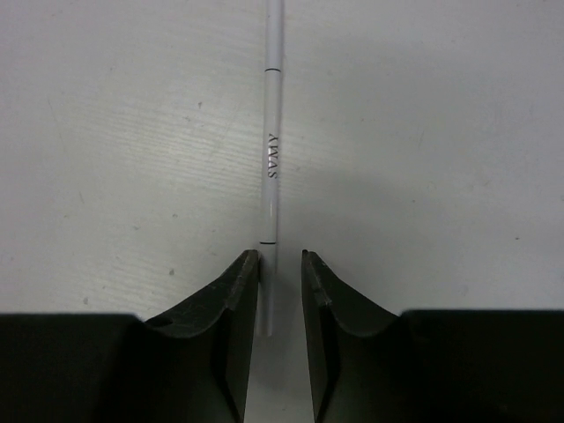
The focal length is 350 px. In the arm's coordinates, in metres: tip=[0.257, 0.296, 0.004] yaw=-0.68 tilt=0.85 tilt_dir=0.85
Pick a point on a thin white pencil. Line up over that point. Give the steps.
Thin white pencil: pixel (271, 159)
Spot straight below the gripper: (278, 258)
Gap right in the image ≈ -0.003 m
Gap up in the image ≈ 0.043 m
Image right, in the arm's axes = (cos(yaw), sin(yaw)) = (cos(-0.68), sin(-0.68)) = (0.778, -0.629)
Image up, in the arm's axes = (-sin(yaw), cos(yaw)) = (0.629, 0.778)
Move = gap right × image right + gap up × image up = -0.003 × (0.778, -0.629) + 0.043 × (0.629, 0.778) = (0.025, 0.035) m
Target = tip + move = (0.257, 0.296) + (0.025, 0.035) = (0.282, 0.331) m
Length of the move = √(0.025² + 0.035²) = 0.043 m
Lined up before the move (within 0.02 m)? 0.043 ≥ 0.02, so no
